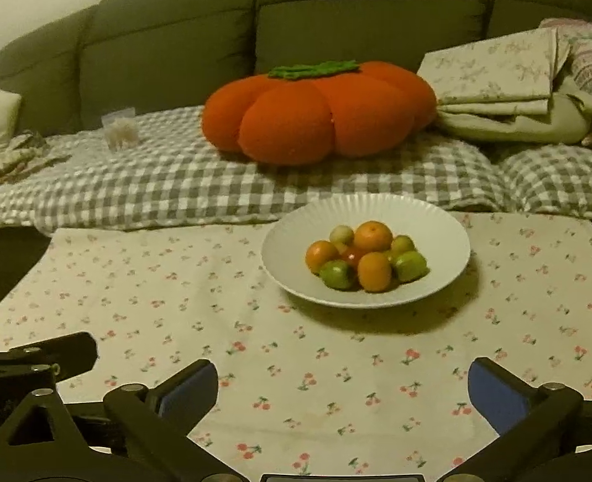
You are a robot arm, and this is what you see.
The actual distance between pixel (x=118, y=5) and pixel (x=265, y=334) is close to 47.6 inches.
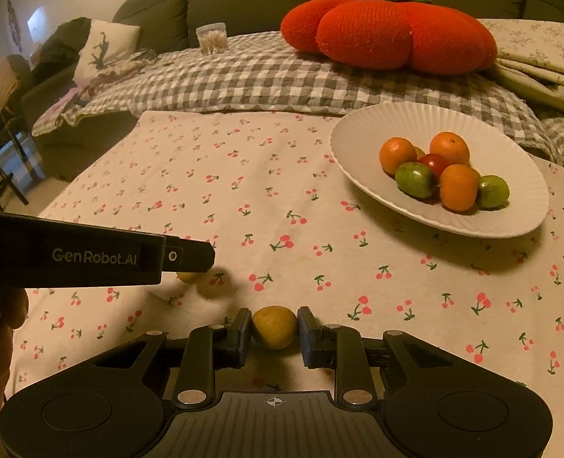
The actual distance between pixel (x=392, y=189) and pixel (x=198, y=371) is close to 7.6 inches.
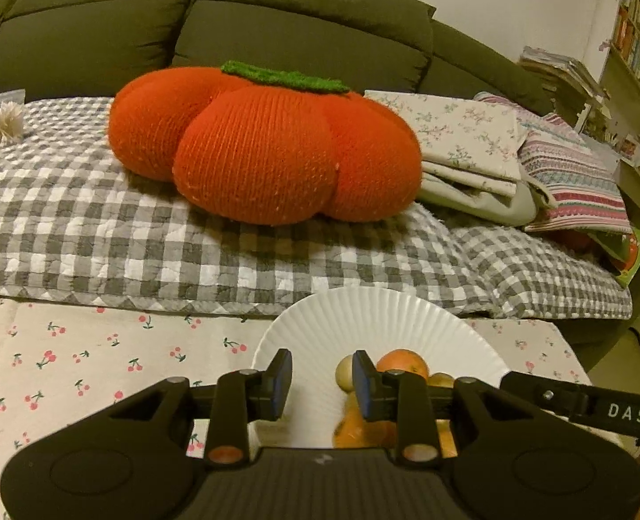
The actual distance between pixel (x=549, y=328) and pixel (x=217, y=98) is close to 17.8 inches.
